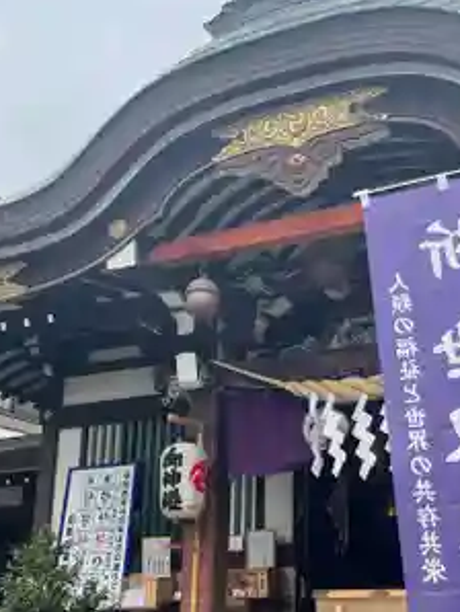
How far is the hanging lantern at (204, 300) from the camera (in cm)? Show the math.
Opposite edges: (202, 275), (202, 323)
Real size ≈ 37.4 cm
Size in the image = 323 − 275 = 48 px
Focal length ≈ 800 px
Depth = focal length × real size ÷ size in the image = 800 × 37.4 ÷ 48 = 623.3 cm
